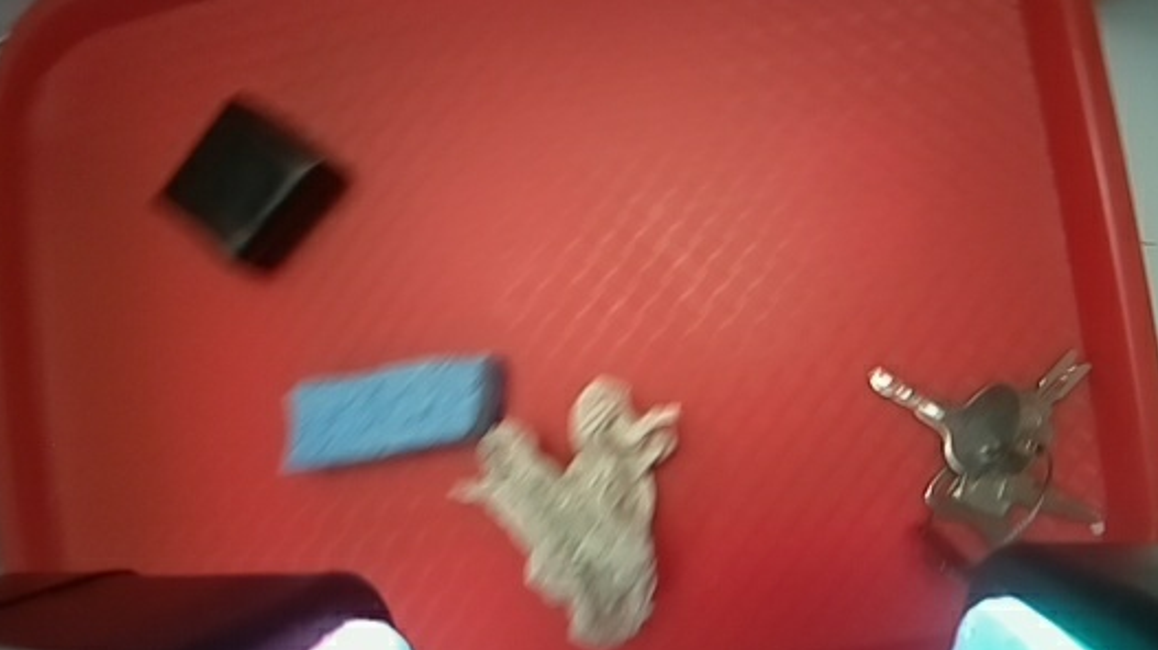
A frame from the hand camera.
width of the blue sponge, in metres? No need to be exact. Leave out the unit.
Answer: 0.03
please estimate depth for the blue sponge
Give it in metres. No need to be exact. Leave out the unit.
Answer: 0.23
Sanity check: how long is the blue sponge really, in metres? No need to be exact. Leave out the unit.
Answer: 0.07
